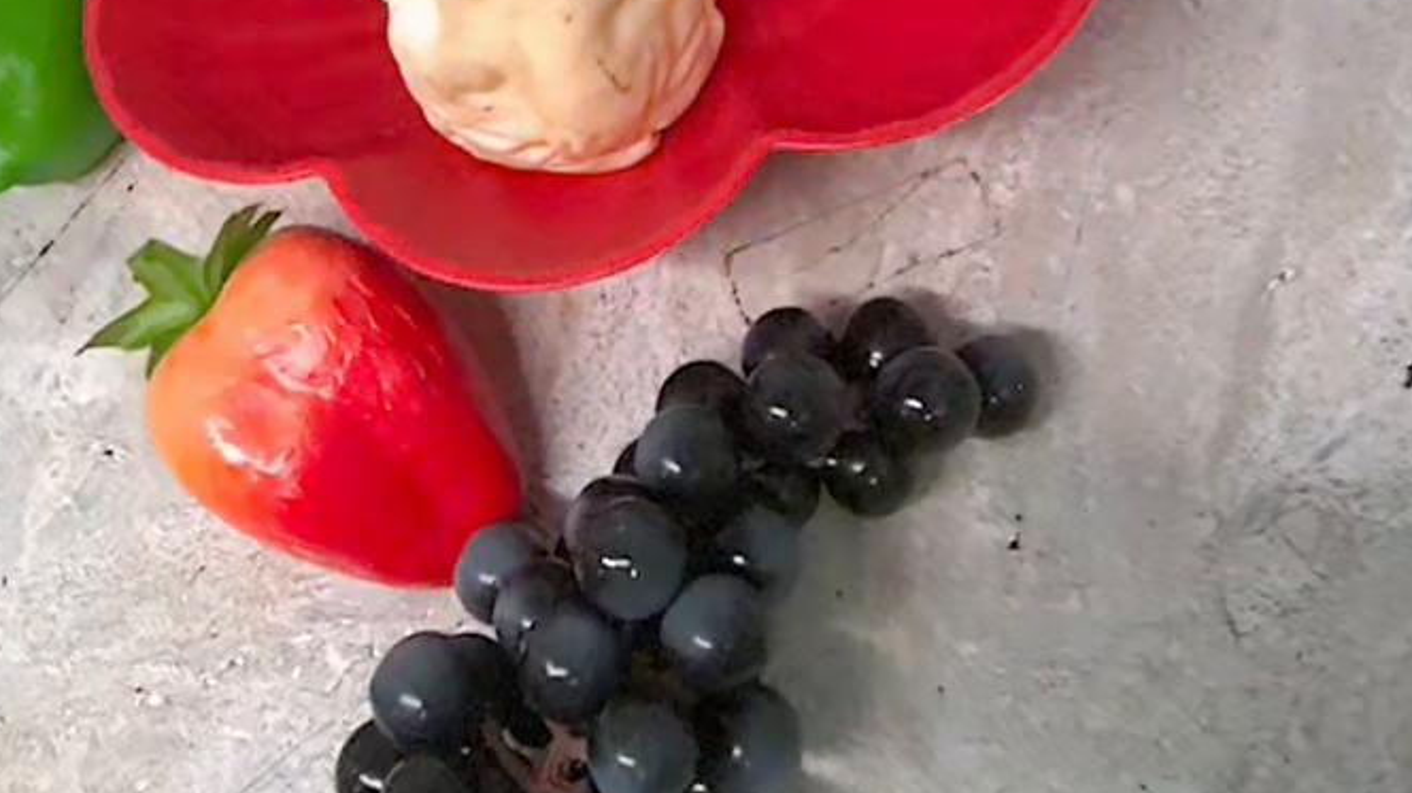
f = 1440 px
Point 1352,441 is zero centimetres above the table.
